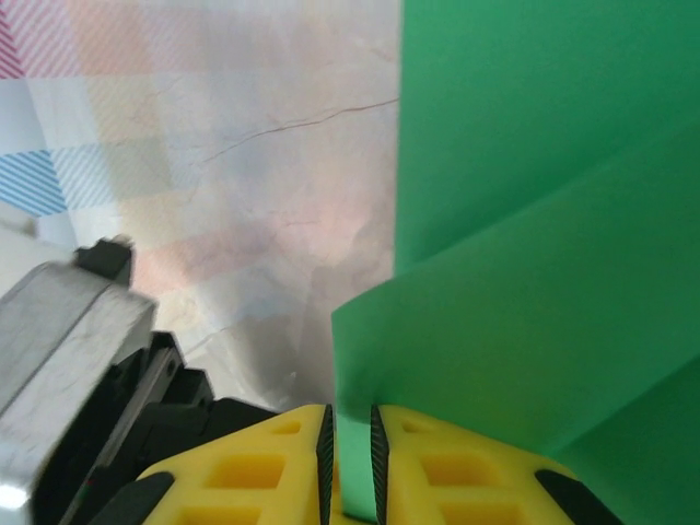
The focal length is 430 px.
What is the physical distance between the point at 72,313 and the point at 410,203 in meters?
0.069

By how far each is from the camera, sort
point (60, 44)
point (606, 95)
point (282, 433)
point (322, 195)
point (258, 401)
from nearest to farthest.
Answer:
point (606, 95) < point (282, 433) < point (322, 195) < point (258, 401) < point (60, 44)

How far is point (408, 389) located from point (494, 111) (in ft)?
0.168

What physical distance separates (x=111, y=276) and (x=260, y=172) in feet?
0.207

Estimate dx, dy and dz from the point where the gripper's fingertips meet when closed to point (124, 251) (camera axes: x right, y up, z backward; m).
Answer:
(-0.051, 0.038, -0.004)

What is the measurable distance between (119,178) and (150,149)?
88 mm

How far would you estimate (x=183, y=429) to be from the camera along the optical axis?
0.420ft

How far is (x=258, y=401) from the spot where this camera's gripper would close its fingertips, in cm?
12.8

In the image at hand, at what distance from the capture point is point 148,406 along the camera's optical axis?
13.3 centimetres

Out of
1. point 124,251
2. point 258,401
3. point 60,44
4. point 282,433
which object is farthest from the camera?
point 60,44

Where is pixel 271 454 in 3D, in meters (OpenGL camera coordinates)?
(-0.012, -0.031, -0.069)

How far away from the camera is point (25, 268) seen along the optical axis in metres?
0.082

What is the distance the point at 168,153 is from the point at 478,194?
0.171 metres

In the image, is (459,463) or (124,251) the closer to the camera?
(459,463)

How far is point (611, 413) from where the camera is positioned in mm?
62

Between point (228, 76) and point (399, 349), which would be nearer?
point (399, 349)

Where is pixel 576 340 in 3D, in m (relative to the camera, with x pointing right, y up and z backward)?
(0.033, -0.011, -0.060)

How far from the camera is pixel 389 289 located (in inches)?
3.01

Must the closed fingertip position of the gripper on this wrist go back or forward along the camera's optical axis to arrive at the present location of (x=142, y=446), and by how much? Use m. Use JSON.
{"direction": "forward", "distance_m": 0.030}

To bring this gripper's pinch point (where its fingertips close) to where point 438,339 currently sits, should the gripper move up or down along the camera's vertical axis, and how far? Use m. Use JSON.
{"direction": "up", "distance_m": 0.022}

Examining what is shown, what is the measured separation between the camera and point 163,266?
26.9cm

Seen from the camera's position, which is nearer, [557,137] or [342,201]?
[557,137]

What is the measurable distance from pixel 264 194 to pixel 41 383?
0.088m

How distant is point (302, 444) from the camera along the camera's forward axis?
7.1cm

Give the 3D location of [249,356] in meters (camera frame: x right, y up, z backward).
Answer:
(-0.044, -0.043, -0.199)

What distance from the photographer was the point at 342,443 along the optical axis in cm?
10.2

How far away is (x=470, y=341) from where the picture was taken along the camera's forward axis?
0.069 metres
